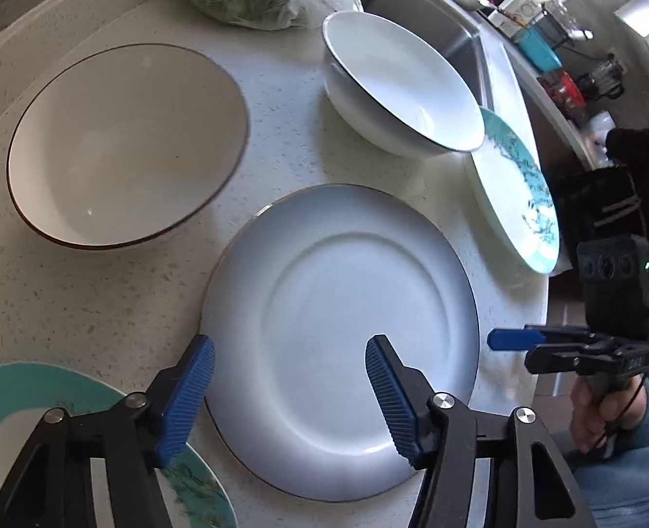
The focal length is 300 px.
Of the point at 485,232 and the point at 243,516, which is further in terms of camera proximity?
the point at 485,232

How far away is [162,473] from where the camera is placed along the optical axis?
105 mm

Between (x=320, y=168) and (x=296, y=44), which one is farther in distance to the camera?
(x=296, y=44)

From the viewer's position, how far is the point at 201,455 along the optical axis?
0.119 metres

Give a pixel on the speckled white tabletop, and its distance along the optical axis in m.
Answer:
(56, 303), 0.103 m

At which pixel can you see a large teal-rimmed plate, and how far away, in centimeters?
[514, 195], 33.5 centimeters

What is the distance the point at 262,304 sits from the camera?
0.154 metres

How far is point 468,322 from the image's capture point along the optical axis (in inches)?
8.79

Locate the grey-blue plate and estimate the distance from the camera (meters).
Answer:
[343,322], 0.173 meters

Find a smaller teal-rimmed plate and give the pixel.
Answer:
[8,414]

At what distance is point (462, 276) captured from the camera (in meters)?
0.233

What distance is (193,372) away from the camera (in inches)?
3.33

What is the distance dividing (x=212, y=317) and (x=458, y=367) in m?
0.182

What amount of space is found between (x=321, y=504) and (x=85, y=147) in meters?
0.254

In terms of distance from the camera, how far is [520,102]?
1.831ft

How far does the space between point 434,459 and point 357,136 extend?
8.56 inches

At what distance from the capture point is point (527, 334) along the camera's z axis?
0.209 metres

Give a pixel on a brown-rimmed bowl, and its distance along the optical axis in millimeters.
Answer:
(124, 147), 138 millimeters

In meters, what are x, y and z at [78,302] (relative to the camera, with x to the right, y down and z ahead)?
(-0.119, 0.018, 0.110)

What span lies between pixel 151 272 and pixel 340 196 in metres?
0.125

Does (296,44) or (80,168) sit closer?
(80,168)

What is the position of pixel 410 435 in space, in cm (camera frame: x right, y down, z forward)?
(2.4, 4.4, 6.8)

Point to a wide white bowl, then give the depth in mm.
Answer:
(402, 83), 266 mm
